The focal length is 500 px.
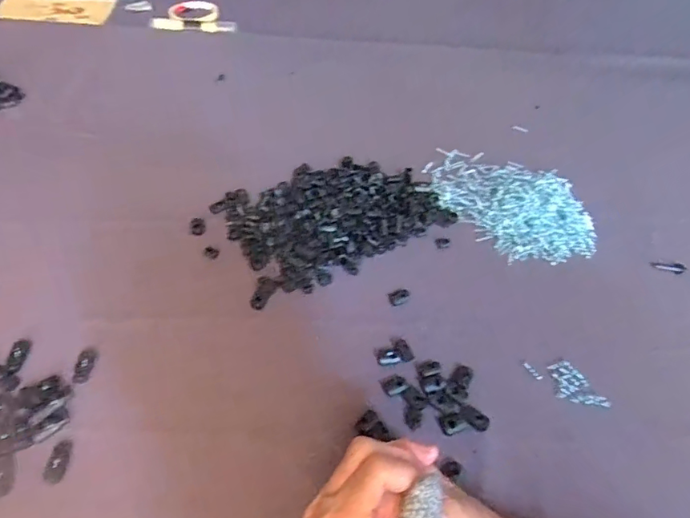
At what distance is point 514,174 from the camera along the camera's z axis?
2.124 ft

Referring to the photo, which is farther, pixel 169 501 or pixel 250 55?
pixel 250 55

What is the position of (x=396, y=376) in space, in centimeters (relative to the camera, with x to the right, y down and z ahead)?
(4.6, 10.6, 44.5)

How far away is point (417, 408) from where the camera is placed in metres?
0.43

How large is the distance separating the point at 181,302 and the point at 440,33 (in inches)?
47.81

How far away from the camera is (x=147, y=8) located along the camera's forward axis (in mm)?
1004

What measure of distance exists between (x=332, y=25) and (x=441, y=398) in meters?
1.39

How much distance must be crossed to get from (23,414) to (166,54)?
2.133 ft

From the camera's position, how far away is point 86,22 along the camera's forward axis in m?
0.96

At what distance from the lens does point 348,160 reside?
0.65m

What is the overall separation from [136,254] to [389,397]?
324mm

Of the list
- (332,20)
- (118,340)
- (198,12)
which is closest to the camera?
(118,340)

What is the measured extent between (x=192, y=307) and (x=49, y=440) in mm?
159

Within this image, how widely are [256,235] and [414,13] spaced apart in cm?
113.8

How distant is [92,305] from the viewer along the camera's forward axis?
0.49 m

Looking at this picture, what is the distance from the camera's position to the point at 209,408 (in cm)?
40.9

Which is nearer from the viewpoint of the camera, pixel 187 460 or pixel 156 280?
pixel 187 460

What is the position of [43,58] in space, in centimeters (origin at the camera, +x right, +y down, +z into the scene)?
(-49.1, -32.7, 81.2)

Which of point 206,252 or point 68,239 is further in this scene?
point 68,239

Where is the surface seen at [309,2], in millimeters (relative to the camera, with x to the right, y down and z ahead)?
(-106, -773, 1501)

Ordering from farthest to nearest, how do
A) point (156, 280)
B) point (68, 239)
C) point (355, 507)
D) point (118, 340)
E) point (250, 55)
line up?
point (250, 55)
point (68, 239)
point (156, 280)
point (118, 340)
point (355, 507)

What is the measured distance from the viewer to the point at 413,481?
0.29 m

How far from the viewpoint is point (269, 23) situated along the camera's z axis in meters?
1.55
